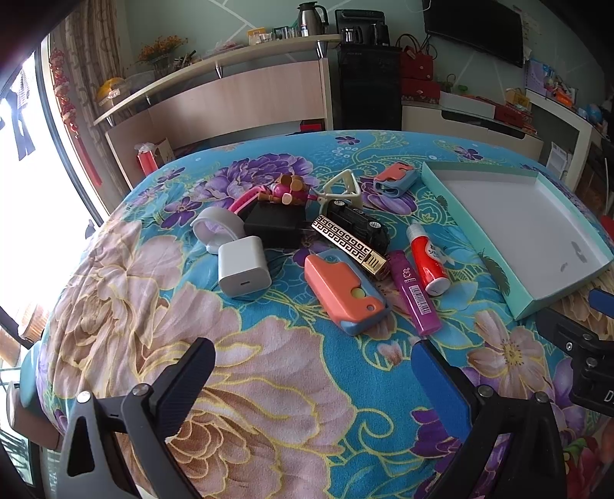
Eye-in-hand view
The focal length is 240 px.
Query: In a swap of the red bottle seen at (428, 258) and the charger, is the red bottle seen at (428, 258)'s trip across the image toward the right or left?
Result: Left
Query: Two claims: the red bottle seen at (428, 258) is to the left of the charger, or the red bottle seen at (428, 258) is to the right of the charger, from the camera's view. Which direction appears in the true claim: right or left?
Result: Right
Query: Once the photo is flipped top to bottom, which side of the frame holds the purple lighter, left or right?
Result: Right
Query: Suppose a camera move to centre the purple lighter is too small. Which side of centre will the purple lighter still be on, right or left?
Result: Right
